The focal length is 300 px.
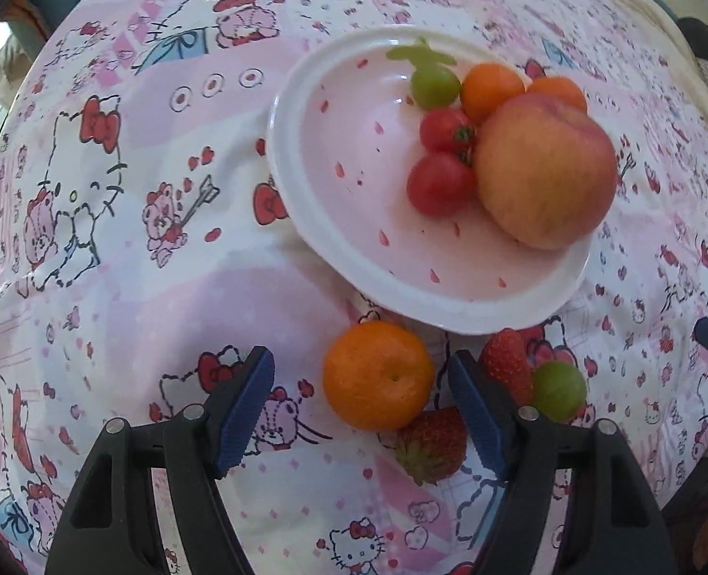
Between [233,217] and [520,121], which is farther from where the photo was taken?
[233,217]

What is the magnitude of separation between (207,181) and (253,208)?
3.1 centimetres

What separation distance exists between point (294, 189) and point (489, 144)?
0.290 ft

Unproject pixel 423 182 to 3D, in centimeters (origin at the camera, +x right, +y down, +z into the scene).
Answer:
(3.2, -4.8, 12.8)

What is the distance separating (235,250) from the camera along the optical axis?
0.12 metres

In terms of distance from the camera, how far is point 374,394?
9.8cm

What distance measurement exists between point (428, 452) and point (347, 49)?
0.695 feet

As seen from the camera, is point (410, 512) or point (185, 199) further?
point (185, 199)

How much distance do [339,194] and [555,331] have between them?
13.9 centimetres

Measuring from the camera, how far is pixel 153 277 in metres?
0.12

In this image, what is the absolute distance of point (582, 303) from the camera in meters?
0.14

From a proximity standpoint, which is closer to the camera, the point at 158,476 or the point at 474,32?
the point at 158,476

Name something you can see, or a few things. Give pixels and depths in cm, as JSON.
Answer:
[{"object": "green grape", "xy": [436, 86], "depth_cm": 13.9}, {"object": "mandarin", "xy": [378, 375], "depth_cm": 9.9}, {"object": "white plate", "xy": [455, 312], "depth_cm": 11.8}]

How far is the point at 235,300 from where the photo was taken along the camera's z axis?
0.381 ft

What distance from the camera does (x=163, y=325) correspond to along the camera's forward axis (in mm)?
107

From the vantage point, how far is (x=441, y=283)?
13.3cm

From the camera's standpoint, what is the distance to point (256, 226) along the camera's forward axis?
0.427ft

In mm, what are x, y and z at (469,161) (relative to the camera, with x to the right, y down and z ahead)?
(56, -61, 127)
